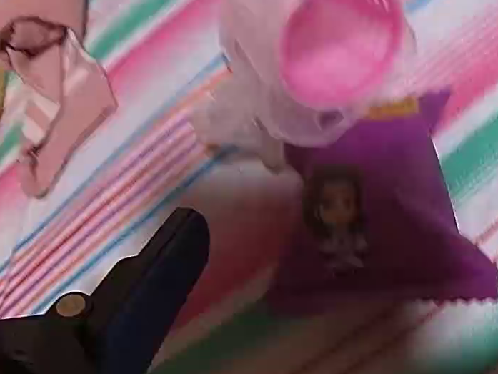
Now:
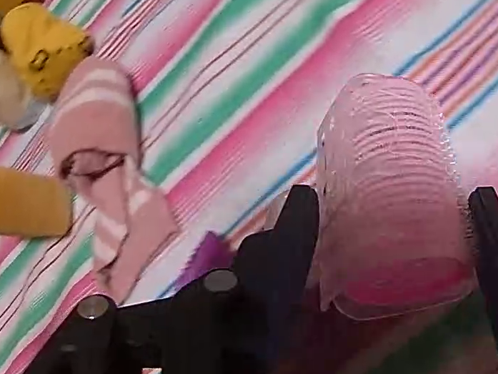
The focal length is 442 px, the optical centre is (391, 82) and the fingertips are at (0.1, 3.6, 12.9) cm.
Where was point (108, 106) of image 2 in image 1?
out of view
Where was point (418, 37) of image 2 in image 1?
out of view
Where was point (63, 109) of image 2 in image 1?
out of view
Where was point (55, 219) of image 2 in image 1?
out of view
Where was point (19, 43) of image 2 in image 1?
out of view
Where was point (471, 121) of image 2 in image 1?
[435, 2]
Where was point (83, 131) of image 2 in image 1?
[27, 1]
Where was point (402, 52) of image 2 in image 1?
out of view
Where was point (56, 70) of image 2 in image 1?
out of view
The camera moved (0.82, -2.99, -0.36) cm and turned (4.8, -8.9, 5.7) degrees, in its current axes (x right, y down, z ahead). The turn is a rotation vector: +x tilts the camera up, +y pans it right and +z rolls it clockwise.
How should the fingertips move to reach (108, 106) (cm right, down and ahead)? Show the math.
In image 1: out of view, so can't triangulate
Depth ~ 16.6 cm
Right of the camera ~ -12.5 cm
Down from the camera ~ 1.1 cm
From the fingertips = (right, down, depth) - fingertips = (-12.5, 1.1, 16.6) - (0.1, 3.6, 12.9) = (-12.6, -2.5, 3.7) cm
Is that point where the fingertips would close? no
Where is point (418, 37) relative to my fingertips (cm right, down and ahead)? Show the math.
In image 1: out of view, so can't triangulate
Depth ~ 16.6 cm
Right of the camera = (x - centre x) * depth / focal length = (418 - 391) * 16.6 / 442 = 1.0 cm
Down from the camera = (y - centre y) * depth / focal length = (37 - 82) * 16.6 / 442 = -1.7 cm
From the fingertips = (right, down, depth) - fingertips = (1.0, -1.7, 16.6) - (0.1, 3.6, 12.9) = (0.9, -5.3, 3.7) cm
Is that point where the fingertips would close? no
